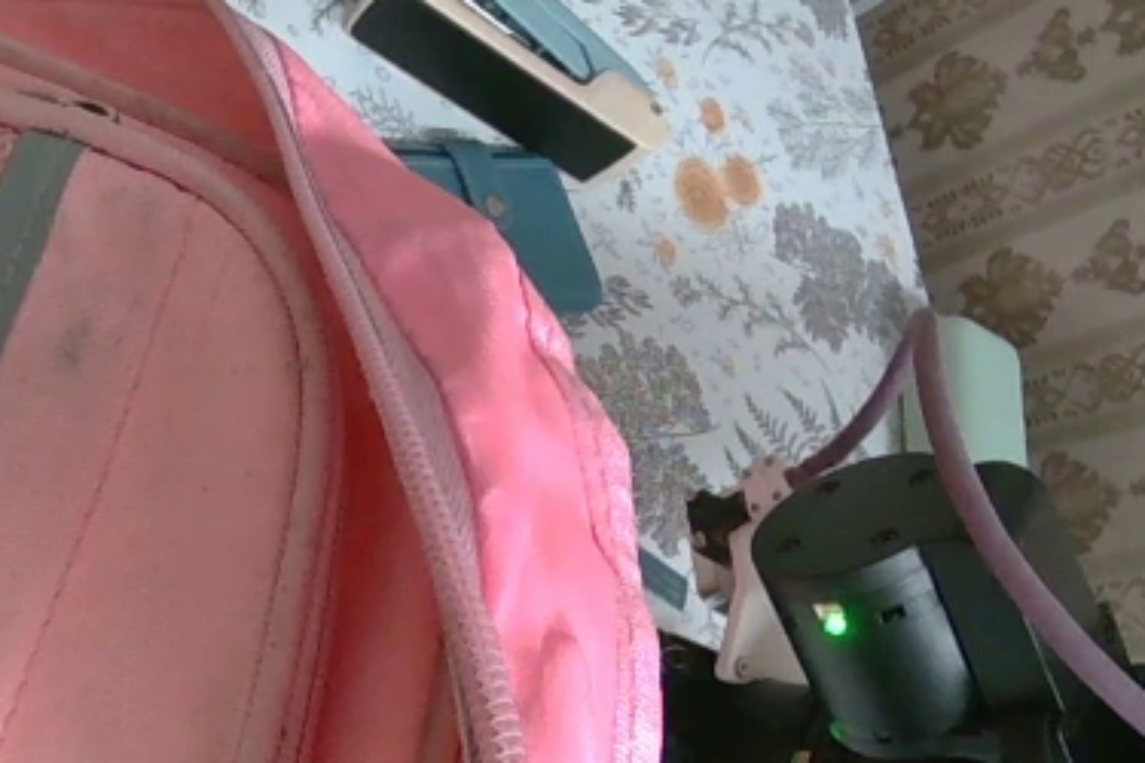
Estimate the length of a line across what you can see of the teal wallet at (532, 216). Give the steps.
True size ~ 8.8 cm
Edge pixels: (456, 142), (600, 283)
Apparent size = sqrt((600 - 456)**2 + (283 - 142)**2) = 202 px
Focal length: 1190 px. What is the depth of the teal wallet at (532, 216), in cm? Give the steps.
Distance = focal length * true size / apparent size = 1190 * 8.8 / 202 = 51.8 cm
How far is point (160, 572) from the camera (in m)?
0.17
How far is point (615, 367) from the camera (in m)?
0.55
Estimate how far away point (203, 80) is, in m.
0.20
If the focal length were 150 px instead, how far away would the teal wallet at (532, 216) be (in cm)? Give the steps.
Distance = focal length * true size / apparent size = 150 * 8.8 / 202 = 6.5 cm
